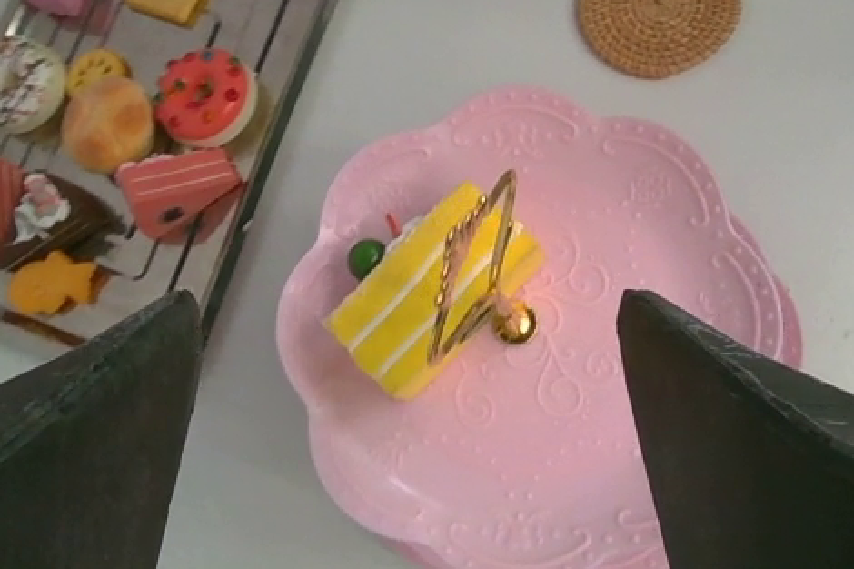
If the yellow toy cake seen at x=384, y=317 and the cake slice seen at x=171, y=184 were swept rightward together in the camera's view, which of the cake slice seen at x=171, y=184 or the yellow toy cake seen at x=384, y=317 would be at the back, liable to be bumped from behind? the cake slice
Seen from the camera, does reaching the yellow toy cake seen at x=384, y=317 from its left put the hand between the cake slice seen at x=171, y=184 and the yellow toy cake seen at x=384, y=317? yes
Turn the image a quarter turn anticlockwise: which of the cake slice seen at x=171, y=184 or the yellow toy cake seen at x=384, y=317 is then nearer the left-hand edge? the cake slice
